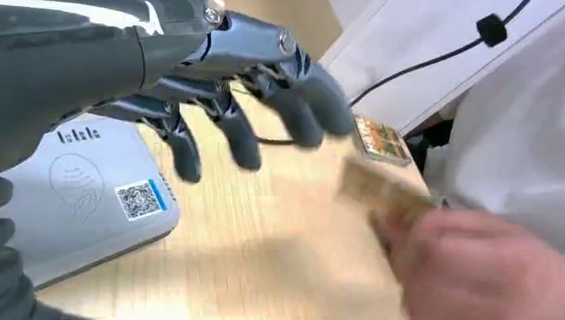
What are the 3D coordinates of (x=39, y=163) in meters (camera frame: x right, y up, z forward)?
(-0.134, -0.002, 0.190)

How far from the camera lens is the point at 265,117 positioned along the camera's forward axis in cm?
36.3

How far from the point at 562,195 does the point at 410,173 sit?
179 millimetres

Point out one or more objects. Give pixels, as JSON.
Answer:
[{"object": "sensor", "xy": [91, 198]}]

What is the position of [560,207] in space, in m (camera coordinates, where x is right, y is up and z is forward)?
(0.337, -0.058, 0.449)

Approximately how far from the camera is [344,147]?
415 millimetres

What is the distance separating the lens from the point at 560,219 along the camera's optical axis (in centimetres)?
44.9

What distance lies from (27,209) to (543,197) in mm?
544

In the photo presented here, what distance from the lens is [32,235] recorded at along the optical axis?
0.546 feet

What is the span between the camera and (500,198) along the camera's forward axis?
508mm

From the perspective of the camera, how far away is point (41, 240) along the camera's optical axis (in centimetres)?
16.8

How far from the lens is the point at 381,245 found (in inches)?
14.03

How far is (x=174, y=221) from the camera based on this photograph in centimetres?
22.7
